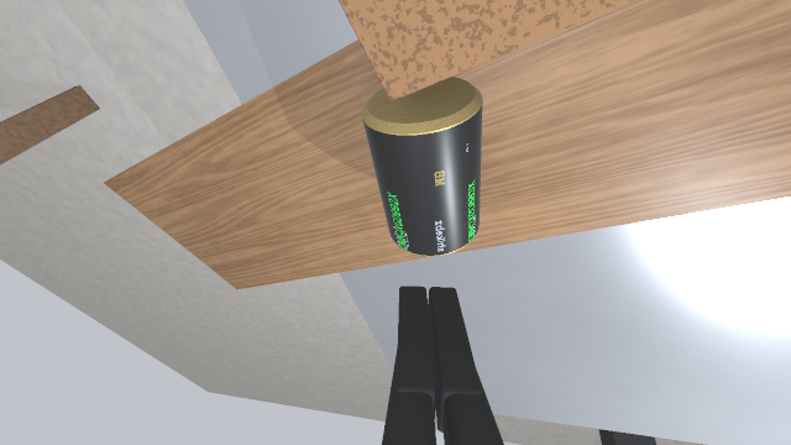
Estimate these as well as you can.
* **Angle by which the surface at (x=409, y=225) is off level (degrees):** 15 deg
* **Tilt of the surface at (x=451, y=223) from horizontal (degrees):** 32 deg
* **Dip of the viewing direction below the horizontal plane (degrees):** 44 deg
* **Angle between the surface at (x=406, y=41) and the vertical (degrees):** 90 deg
